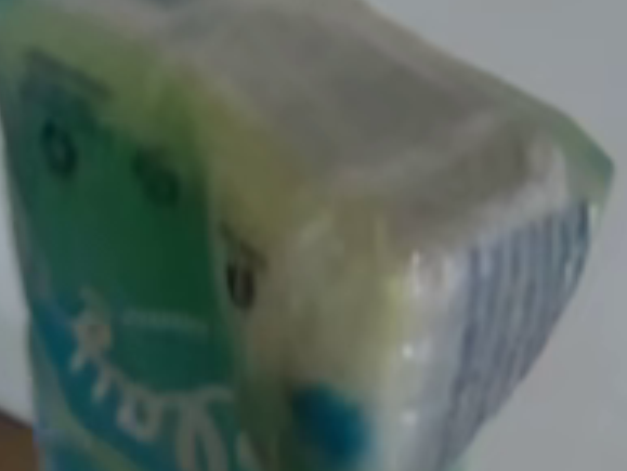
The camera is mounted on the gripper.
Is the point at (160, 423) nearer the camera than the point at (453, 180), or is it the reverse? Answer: the point at (453, 180)
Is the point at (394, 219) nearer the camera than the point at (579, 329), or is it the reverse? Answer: the point at (394, 219)
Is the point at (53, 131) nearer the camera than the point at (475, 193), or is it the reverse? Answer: the point at (475, 193)
